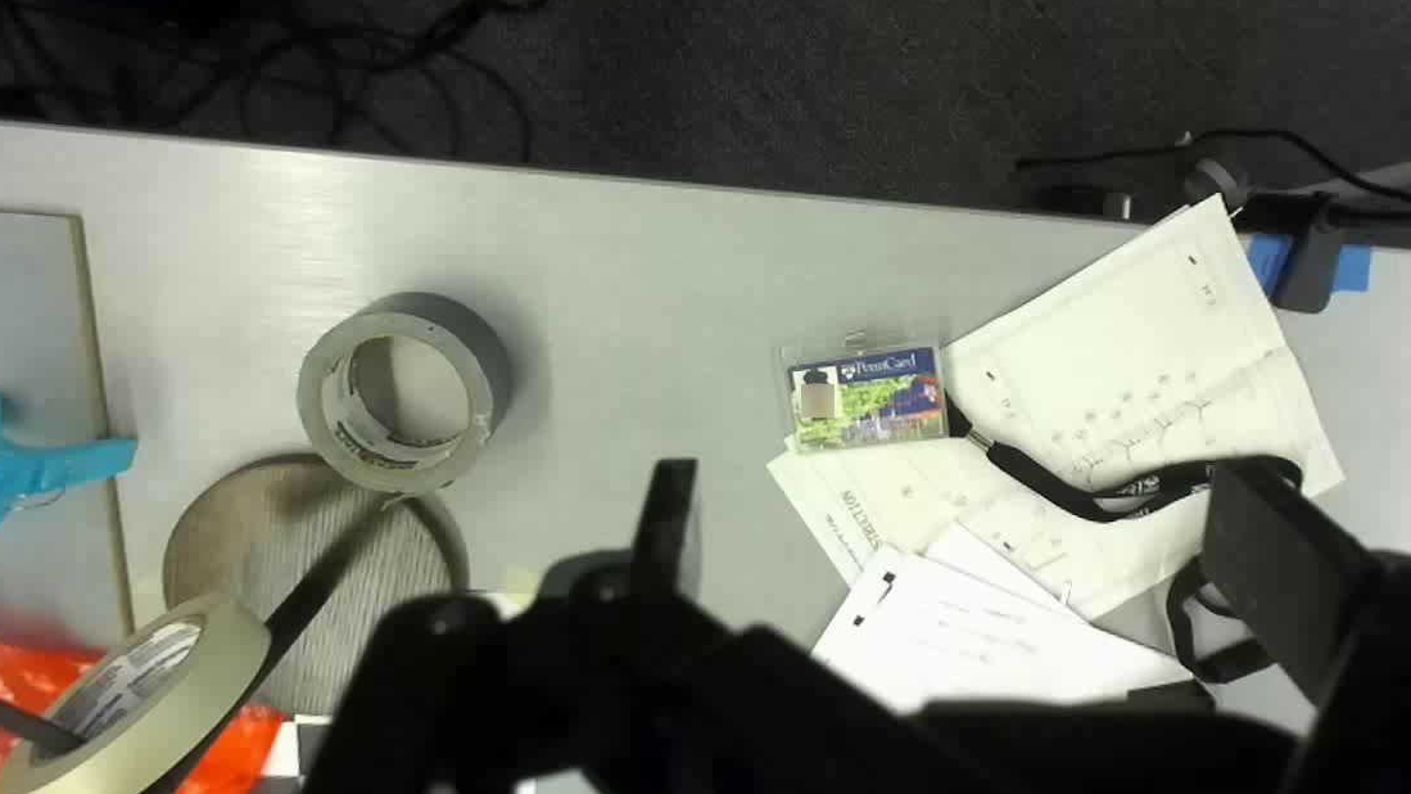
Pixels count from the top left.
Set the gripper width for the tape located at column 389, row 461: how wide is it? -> 0.11 metres wide.
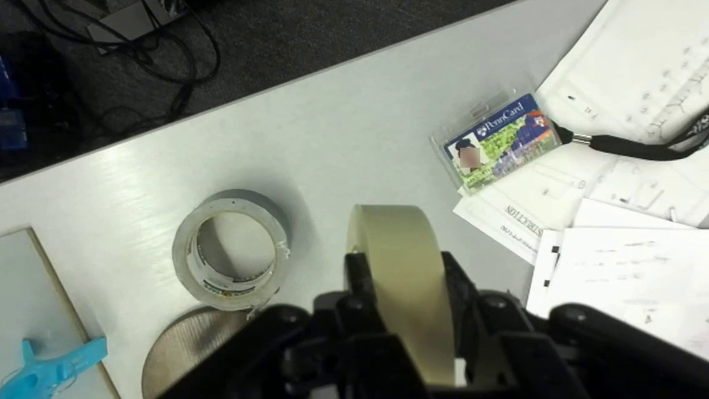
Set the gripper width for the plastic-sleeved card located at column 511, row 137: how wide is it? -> 0.06 metres wide.
